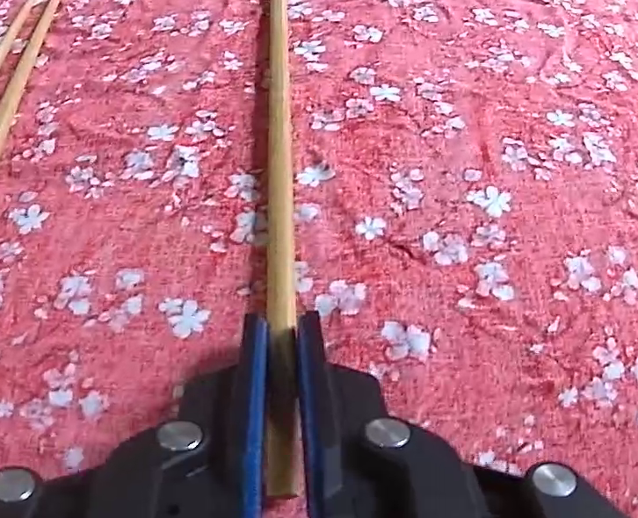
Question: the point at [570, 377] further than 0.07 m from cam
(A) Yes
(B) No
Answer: (A)

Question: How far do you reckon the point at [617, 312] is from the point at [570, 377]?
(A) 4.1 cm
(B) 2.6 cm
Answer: (B)

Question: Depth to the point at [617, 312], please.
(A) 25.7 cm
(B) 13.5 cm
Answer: (B)

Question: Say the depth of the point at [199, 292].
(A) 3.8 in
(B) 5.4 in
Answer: (B)

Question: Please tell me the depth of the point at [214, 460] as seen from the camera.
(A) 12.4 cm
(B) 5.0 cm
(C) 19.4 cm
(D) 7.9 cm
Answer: (D)

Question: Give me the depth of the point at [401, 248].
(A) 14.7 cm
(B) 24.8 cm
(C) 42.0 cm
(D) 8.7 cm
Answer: (A)

